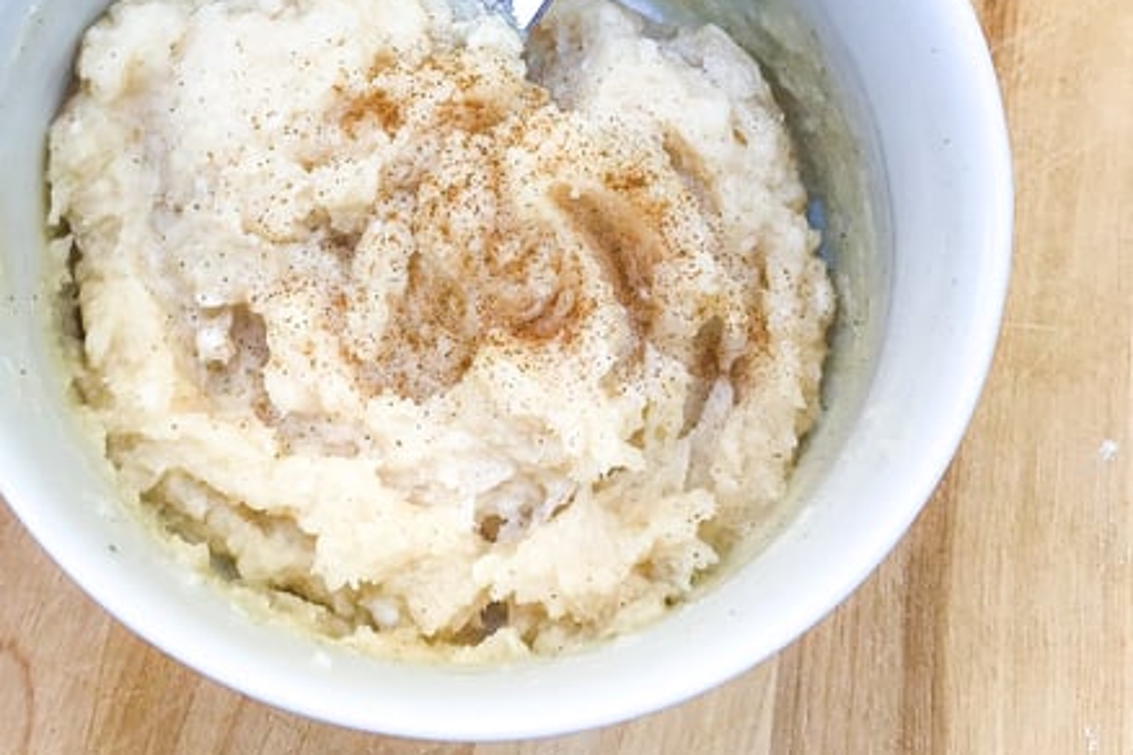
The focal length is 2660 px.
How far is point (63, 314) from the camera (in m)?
0.367
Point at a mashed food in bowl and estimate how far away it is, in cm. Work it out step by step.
Location: (438, 298)
Edges: (50, 143), (795, 438)
Size in pixels = sqrt((795 - 50)^2 + (438 - 143)^2) = 801 px
Real size ≈ 10.9 cm
Distance = focal length * real size / size in pixels = 2660 * 10.9 / 801 = 36.2 cm
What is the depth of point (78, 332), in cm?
36.8
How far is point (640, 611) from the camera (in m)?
0.346
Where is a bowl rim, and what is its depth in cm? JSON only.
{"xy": [510, 681], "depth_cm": 33.3}
